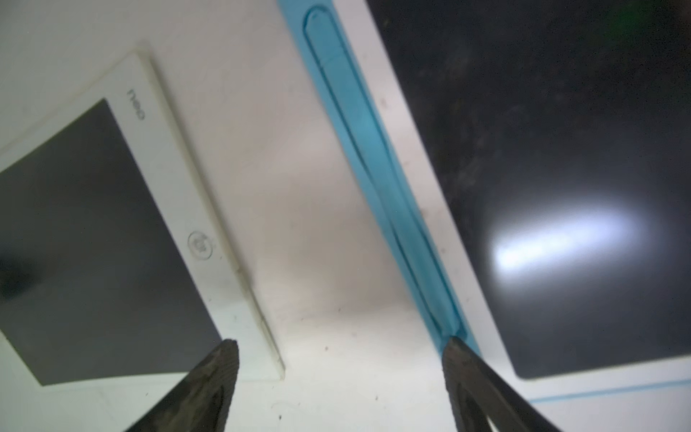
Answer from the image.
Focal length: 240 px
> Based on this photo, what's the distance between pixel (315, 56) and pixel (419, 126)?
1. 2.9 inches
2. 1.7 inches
2. 1.7 inches
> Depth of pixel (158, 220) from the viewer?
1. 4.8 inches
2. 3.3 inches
1. 4.8 inches
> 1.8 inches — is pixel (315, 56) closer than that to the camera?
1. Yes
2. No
2. No
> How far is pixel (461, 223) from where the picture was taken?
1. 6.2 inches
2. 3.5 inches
2. 3.5 inches
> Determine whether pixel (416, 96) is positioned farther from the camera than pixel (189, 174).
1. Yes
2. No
2. No
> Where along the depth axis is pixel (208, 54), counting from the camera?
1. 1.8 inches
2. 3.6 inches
2. 3.6 inches
